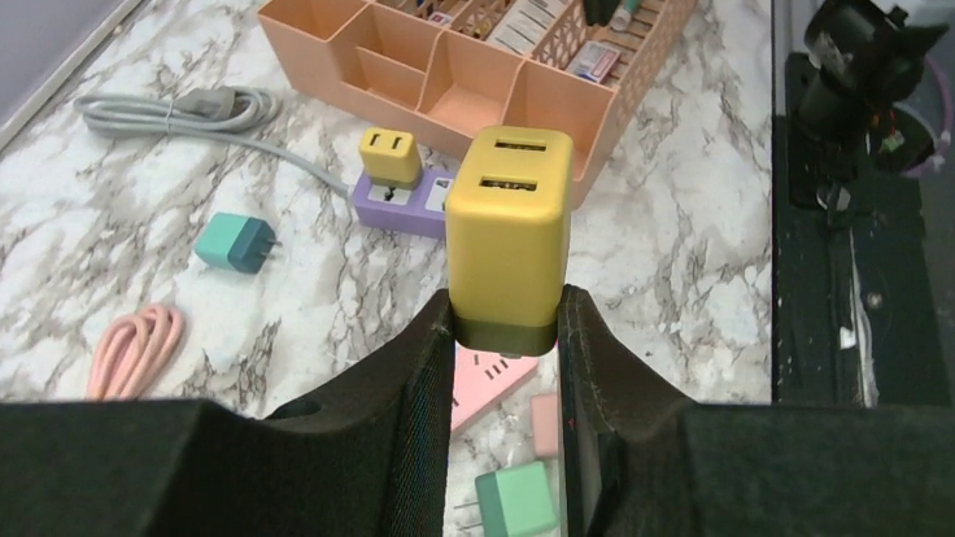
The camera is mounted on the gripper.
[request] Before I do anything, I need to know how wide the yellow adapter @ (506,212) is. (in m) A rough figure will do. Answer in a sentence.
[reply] The real width of the yellow adapter @ (506,212) is roughly 0.03 m.
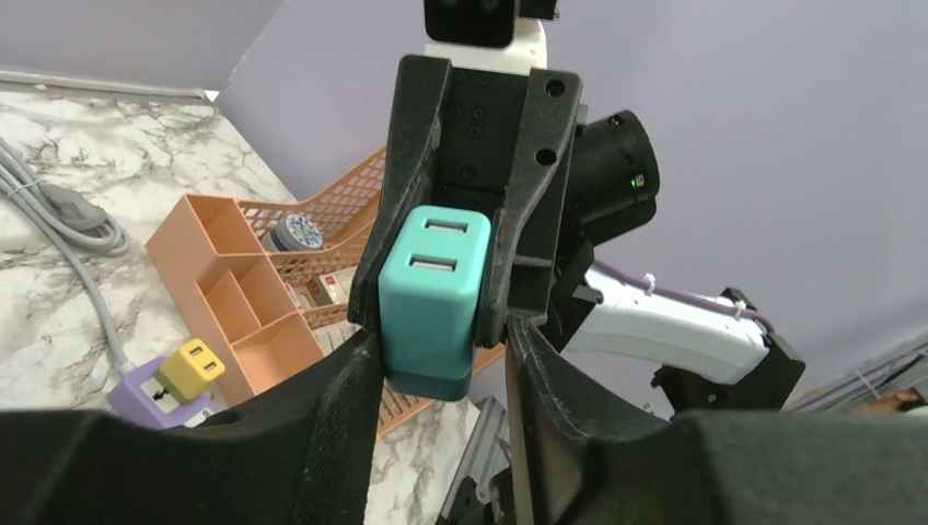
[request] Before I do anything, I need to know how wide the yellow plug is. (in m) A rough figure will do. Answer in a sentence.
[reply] The real width of the yellow plug is roughly 0.05 m.
